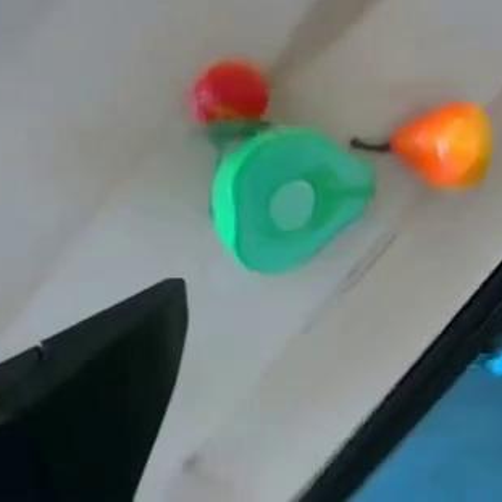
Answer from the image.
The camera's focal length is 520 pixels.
Sliding the orange-yellow pear straight sideways in the image until it meets the small red fruit at pixel (230, 91), which direction would it travel: right or left?
(1) left
(2) right
1
One statement says the orange-yellow pear is right of the image centre; another says it is left. Which should be rejected, the first or the second?
(1) the first
(2) the second
2
